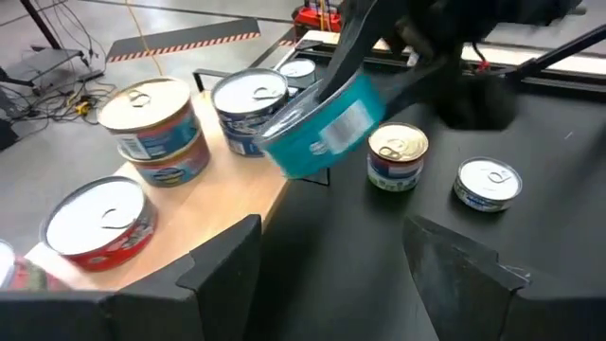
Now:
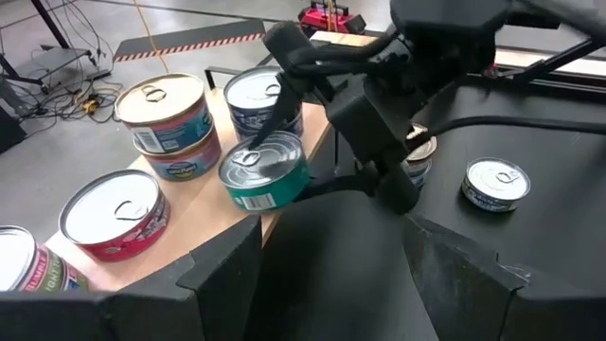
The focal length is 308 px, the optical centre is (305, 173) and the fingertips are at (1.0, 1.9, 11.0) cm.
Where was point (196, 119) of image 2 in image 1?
[182, 125]
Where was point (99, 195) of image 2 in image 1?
[84, 203]
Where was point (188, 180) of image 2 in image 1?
[176, 186]
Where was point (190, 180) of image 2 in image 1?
[178, 186]
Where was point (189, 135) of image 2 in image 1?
[175, 141]
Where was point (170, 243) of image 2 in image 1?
[158, 251]
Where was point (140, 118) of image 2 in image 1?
[124, 125]
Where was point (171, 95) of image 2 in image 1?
[156, 100]
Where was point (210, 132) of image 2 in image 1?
[198, 136]
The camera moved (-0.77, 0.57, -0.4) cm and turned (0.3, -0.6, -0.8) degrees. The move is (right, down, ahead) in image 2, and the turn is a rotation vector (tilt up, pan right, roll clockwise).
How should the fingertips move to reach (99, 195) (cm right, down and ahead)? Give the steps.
In image 1: (84, 203)
Lens distortion: small
Without the rotation = (84, 203) rotated by (-0.3, 0.6, 0.8) degrees = (88, 201)
Shift in x = 88 - 99 = -11 px
Pixels from centre = 88 - 305 = -217 px
Depth = (focal length * move right - pixels from centre * move ahead) / shift = (308 * (-0.77) - (-217) * (-0.4)) / (-11) = (-237.16 - 86.8) / (-11) = -323.96 / (-11) = 29.5 cm
Right of the camera: about -20.0 cm
Down from the camera: about 2.2 cm
From the fingertips = (right, down, depth) - fingertips = (-20.0, 2.2, 29.5) - (1.0, 1.9, 11.0) = (-21.0, 0.3, 18.5) cm
Between the fingers? no
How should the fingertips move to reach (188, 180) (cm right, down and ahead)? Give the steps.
In image 1: (176, 186)
Lens distortion: small
Without the rotation = (176, 186) rotated by (-0.3, 0.6, 0.8) degrees = (180, 186)
Shift in x = 180 - 188 = -8 px, too small to triangulate
Estimated depth: about 33.4 cm
Right of the camera = (x - centre x) * depth / focal length = (188 - 305) * 33.4 / 308 = -12.7 cm
Down from the camera = (y - centre y) * depth / focal length = (180 - 173) * 33.4 / 308 = 0.8 cm
From the fingertips = (right, down, depth) - fingertips = (-12.7, 0.8, 33.4) - (1.0, 1.9, 11.0) = (-13.7, -1.1, 22.4) cm
Between the fingers? no
